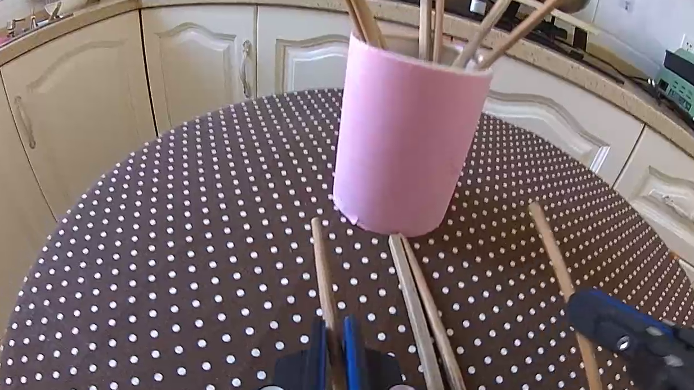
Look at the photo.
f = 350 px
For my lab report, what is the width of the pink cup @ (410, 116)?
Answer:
2.9 inches
